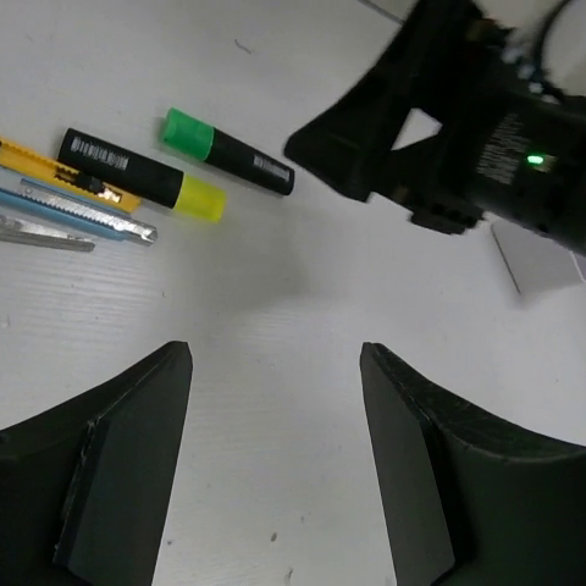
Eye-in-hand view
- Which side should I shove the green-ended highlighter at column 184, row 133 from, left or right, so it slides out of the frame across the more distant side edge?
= left
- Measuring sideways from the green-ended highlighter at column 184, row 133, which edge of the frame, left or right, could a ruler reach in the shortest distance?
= left
